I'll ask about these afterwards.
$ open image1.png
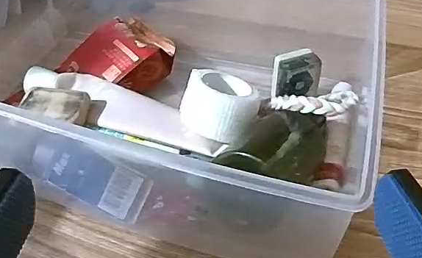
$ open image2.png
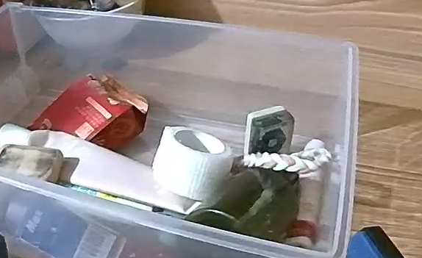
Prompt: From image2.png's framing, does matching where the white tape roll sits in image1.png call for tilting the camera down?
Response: yes

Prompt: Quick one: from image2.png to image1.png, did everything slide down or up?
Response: up

